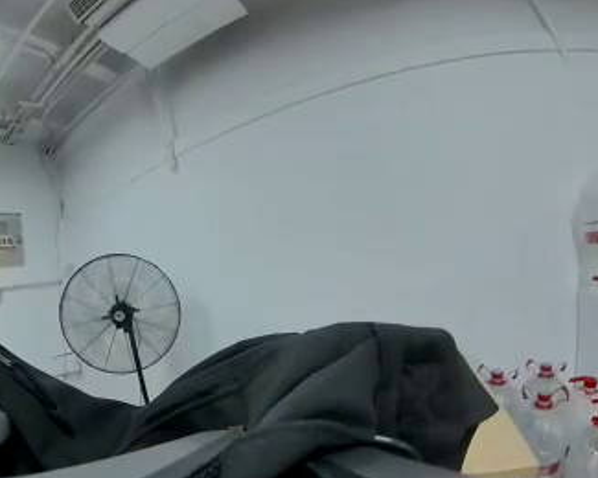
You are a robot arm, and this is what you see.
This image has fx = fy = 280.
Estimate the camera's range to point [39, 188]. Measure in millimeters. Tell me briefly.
The depth of point [39, 188] is 2362 millimeters.
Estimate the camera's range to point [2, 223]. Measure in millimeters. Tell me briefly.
The depth of point [2, 223] is 1925 millimeters.
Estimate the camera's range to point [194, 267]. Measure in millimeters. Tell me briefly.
The depth of point [194, 267] is 1910 millimeters.
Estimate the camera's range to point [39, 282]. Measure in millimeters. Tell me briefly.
The depth of point [39, 282] is 2183 millimeters.
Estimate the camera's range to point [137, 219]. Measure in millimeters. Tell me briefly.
The depth of point [137, 219] is 2127 millimeters.
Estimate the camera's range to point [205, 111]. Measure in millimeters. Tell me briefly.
The depth of point [205, 111] is 1958 millimeters.
